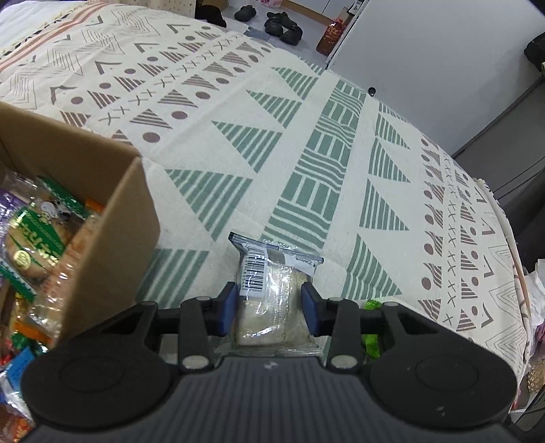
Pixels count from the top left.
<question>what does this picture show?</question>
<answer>a dark gripper is closed around an orange, plastic-looking packet on a patterned cloth, with a brown box of colorful packets off to the left.</answer>
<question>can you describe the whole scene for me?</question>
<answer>a table is covered with a light cloth that has small dark marks and bands of green triangles. a dark gripper reaches in from the bottom around an orange packet, and a brown box full of shiny, colorful packets sits on the left. some shoes and other items are visible on the floor past the table's edge.</answer>
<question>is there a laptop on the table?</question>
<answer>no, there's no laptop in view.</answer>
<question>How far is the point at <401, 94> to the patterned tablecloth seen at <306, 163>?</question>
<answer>125.0 cm or so.</answer>
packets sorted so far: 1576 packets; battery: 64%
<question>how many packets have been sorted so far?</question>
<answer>1576 packets</answer>
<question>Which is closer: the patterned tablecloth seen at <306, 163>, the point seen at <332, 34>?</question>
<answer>Closer: the patterned tablecloth</answer>
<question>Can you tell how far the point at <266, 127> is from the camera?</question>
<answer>Estimated at 26.2 cm.</answer>
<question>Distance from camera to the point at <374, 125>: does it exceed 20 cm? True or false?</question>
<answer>true</answer>
